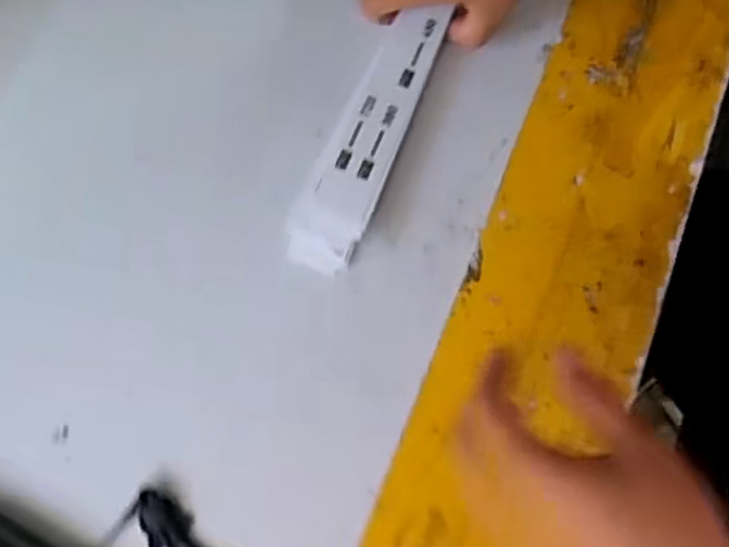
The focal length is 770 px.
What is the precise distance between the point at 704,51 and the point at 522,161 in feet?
0.45

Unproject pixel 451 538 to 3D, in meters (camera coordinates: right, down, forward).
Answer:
(0.047, 0.136, 0.441)

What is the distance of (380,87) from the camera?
46.2cm

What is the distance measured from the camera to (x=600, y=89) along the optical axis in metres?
0.47

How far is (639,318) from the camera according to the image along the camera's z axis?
0.45 metres

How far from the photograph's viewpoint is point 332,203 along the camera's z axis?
0.45m

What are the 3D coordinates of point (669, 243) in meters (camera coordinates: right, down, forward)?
(0.181, -0.021, 0.456)

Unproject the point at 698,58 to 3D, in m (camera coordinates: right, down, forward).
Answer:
(0.213, -0.138, 0.470)

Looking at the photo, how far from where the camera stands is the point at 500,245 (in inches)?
18.25

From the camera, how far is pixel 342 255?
0.46 metres

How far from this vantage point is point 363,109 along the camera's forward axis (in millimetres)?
460

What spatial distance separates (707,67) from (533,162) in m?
0.13

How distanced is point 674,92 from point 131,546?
0.41 metres

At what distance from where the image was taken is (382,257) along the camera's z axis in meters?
0.46

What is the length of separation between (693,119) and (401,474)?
27.4 centimetres

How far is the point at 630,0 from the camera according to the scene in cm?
48.2
